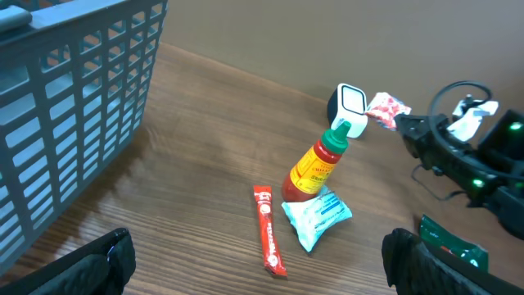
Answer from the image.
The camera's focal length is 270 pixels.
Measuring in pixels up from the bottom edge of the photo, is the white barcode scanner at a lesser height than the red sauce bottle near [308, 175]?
no
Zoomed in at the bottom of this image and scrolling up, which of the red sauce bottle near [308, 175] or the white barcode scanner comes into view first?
the red sauce bottle
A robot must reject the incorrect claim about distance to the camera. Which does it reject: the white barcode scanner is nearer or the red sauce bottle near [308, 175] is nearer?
the white barcode scanner is nearer
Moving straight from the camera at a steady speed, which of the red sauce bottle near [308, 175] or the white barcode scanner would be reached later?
the white barcode scanner
